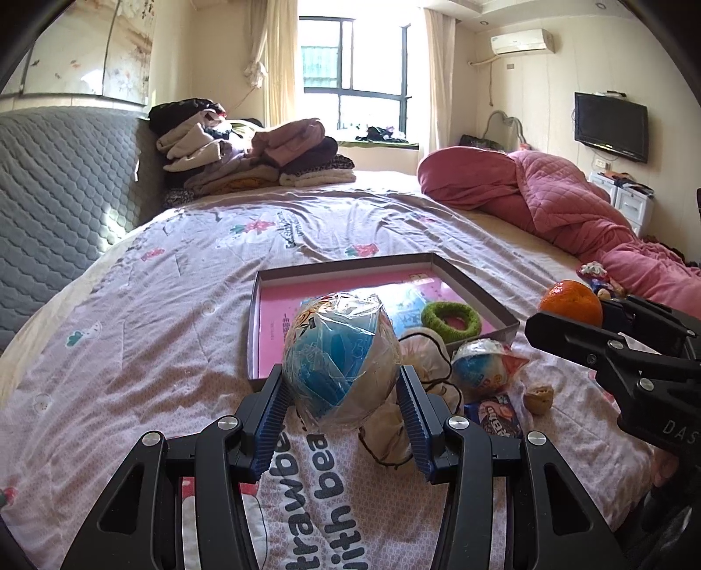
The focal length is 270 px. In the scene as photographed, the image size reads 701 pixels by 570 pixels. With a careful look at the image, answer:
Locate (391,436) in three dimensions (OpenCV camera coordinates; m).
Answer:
(0.033, 0.099, 0.178)

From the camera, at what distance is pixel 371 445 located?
0.586ft

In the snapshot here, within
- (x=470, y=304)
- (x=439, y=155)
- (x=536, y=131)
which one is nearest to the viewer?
(x=470, y=304)

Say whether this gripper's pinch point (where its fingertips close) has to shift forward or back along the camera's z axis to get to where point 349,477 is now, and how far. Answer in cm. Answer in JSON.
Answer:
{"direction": "forward", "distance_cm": 4.1}

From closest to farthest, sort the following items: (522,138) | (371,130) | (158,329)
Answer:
(158,329), (522,138), (371,130)

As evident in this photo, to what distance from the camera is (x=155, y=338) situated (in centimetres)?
28.9

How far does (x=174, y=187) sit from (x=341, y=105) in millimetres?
2801

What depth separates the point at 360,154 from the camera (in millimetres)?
2697

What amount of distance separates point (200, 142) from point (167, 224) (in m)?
0.620

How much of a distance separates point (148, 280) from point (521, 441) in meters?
0.575

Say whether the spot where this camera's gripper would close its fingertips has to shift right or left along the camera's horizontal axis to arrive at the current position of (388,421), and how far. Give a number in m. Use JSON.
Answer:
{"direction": "right", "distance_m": 0.032}

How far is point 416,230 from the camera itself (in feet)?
2.100

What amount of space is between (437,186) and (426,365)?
34.91 inches

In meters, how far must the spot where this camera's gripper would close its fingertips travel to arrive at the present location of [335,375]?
0.047

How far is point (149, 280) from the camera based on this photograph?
16.56 inches

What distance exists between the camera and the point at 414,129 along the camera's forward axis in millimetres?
2908

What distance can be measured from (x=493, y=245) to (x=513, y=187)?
0.432 meters

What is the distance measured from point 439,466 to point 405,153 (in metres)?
3.310

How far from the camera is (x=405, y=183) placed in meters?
1.264

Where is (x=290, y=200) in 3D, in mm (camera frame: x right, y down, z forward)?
(-191, -343, 867)

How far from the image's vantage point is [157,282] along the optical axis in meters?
0.417

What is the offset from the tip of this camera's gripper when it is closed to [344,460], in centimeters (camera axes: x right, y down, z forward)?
(-0.1, 8.8, 5.3)

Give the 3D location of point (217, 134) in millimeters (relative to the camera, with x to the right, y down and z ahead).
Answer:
(-671, -864, 1095)

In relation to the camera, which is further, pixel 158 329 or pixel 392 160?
pixel 392 160

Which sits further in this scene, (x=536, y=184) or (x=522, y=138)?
(x=522, y=138)

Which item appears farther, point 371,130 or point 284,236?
point 371,130

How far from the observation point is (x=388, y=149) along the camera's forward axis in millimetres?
2721
